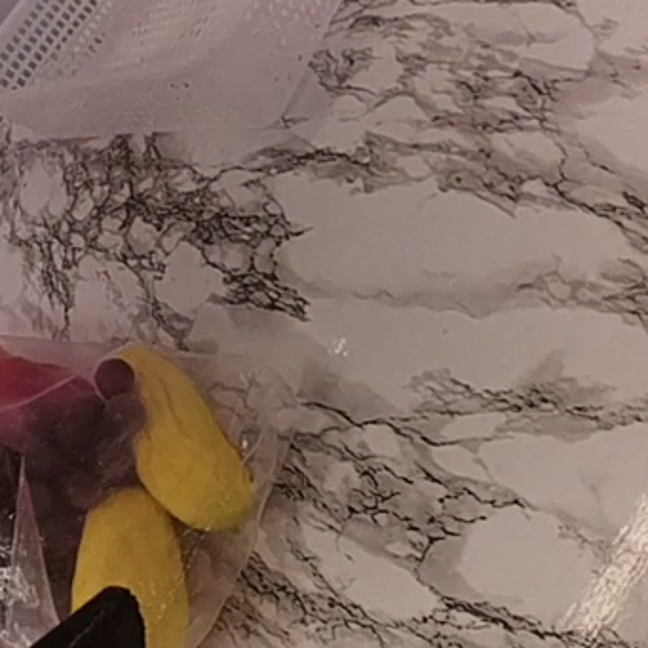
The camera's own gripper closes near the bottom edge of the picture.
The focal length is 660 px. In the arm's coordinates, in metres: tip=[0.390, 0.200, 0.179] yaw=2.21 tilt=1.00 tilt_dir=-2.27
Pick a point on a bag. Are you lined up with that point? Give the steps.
Bag: pixel (44, 474)
Where the gripper would land if lowered vertically: (557, 623)
Error right in the picture ≈ -0.221 m
Error up in the picture ≈ 0.061 m
Picture right, in the arm's axes = (cos(yaw), sin(yaw)) = (cos(2.21), sin(2.21)) = (-0.597, 0.803)
Picture up, in the arm's axes = (-sin(yaw), cos(yaw)) = (-0.803, -0.597)
Move = error right × picture right + error up × picture up = -0.221 × (-0.597, 0.803) + 0.061 × (-0.803, -0.597) = (0.083, -0.214) m
Target = tip + move = (0.390, 0.200) + (0.083, -0.214) = (0.473, -0.014) m
Length of the move = √(0.083² + (-0.214)²) = 0.230 m
Lined up (within 0.02 m)? 0.230 ≥ 0.02, so no
